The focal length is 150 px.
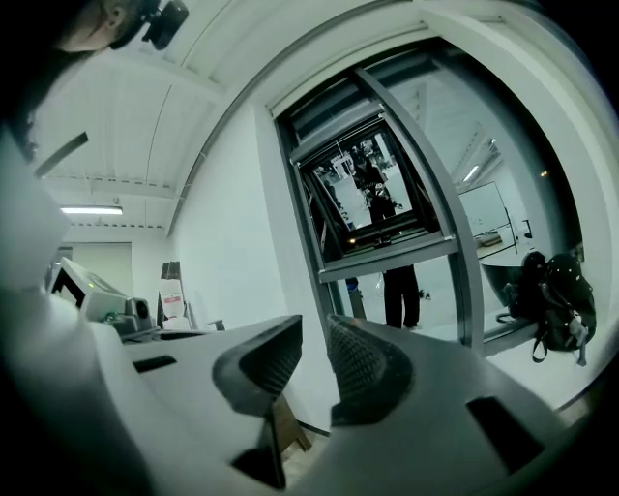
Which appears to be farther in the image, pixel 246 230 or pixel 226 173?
pixel 226 173

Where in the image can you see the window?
[387, 203]

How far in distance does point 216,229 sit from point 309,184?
823mm

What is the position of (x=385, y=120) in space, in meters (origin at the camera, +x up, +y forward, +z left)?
(0.699, 0.625, -0.421)

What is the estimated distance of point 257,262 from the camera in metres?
0.75

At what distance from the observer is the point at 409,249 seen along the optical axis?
1.986 ft

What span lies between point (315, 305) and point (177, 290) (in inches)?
68.18

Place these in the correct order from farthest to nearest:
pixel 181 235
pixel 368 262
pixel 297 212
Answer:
pixel 181 235 → pixel 297 212 → pixel 368 262

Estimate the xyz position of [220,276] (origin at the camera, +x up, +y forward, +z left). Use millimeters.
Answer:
(-252, 1024, 712)

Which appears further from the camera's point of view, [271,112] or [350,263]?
[271,112]

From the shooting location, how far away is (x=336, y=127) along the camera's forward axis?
2.531ft

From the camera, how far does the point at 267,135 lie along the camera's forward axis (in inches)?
36.05

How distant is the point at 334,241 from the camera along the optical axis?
1098mm

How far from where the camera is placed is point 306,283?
81.5 cm

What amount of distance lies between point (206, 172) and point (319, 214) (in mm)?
1370

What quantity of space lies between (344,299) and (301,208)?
75.5 centimetres

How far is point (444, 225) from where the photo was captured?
1.683ft

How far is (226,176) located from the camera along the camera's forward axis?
99.2 centimetres
